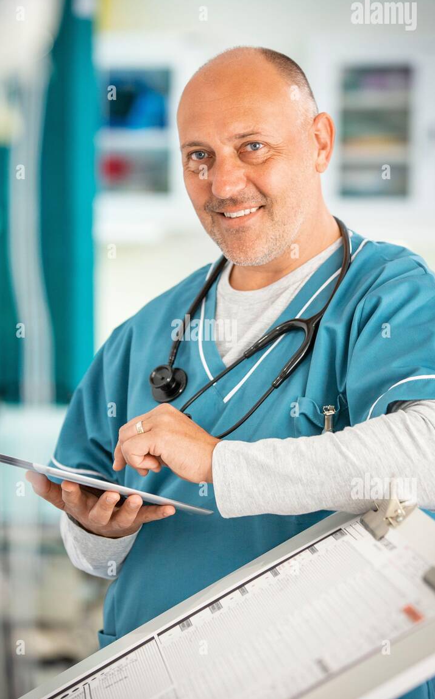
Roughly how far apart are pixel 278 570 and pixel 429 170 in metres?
2.06

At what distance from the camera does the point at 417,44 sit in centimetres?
248

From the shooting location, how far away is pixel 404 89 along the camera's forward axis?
8.26 ft

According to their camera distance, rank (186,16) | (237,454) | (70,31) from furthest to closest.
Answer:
(186,16) → (70,31) → (237,454)

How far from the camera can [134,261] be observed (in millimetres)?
2865

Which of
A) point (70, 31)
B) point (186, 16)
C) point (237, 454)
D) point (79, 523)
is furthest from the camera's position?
point (186, 16)

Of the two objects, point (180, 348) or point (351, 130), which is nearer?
point (180, 348)

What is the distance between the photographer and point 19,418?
213 cm

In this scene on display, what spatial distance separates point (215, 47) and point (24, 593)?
1.92 metres

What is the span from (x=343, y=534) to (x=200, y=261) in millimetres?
2185

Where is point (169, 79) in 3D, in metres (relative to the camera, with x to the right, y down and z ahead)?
(-0.17, -0.94, 2.55)

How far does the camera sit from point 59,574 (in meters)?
2.19

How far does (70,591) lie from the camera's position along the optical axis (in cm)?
221

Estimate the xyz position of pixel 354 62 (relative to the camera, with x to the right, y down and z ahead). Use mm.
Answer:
(467, -977, 2501)

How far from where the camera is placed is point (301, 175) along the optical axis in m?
1.07

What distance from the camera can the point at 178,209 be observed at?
2.58m

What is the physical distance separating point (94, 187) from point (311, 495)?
1.66 meters

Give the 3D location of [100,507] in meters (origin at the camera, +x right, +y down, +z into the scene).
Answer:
(-0.14, 0.20, 0.90)

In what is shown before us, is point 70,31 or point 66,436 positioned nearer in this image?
point 66,436

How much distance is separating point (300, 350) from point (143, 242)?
2004 mm

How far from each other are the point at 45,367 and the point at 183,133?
1.22 meters

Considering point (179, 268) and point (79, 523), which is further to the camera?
point (179, 268)

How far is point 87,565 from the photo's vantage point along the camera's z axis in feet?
3.51
